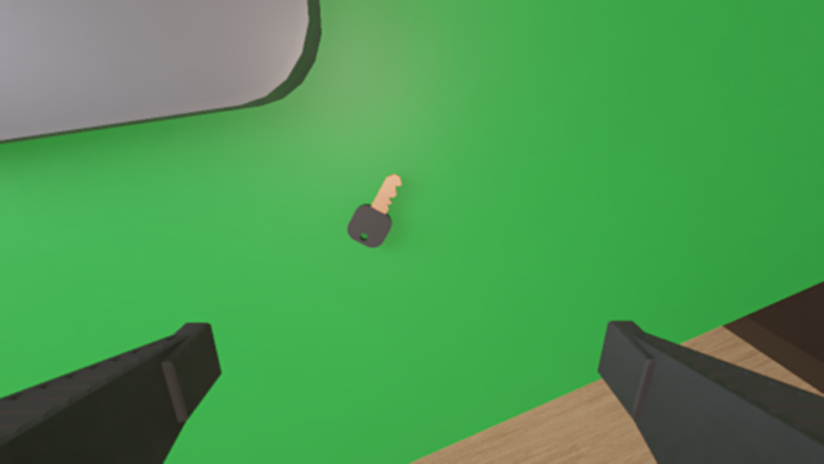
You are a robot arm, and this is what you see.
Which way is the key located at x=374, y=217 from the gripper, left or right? Hmm, left.
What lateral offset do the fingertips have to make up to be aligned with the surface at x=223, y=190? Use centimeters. Approximately 9.3 cm to the left.
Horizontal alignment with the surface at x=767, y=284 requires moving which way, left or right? Right.
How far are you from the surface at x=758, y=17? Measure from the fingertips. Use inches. Distance is 8.0 in.
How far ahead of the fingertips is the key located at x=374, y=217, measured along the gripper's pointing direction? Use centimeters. 8.6 cm forward.
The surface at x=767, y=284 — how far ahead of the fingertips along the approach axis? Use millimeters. Looks like 90 mm.
